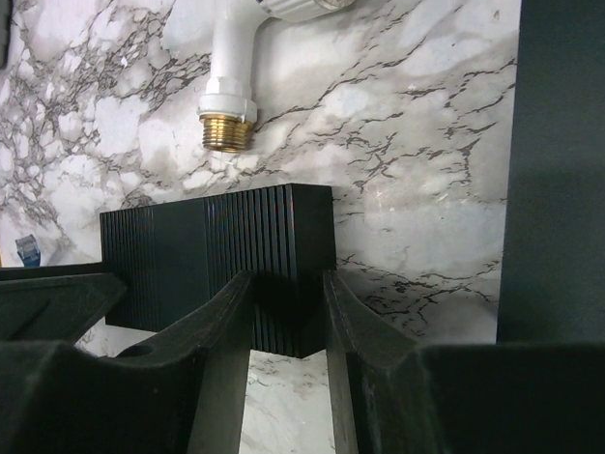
the spot at column 326, row 388 camera depth: 165 mm
distance from camera to the spot at column 103, row 75: 265 mm
the spot at column 97, row 182 range from camera: 272 mm
distance from camera to the spot at column 255, row 287: 151 mm
the spot at column 282, row 111-the spot at column 273, row 304 closer to camera: the spot at column 273, row 304
the spot at column 356, row 23 distance from viewpoint: 154 mm
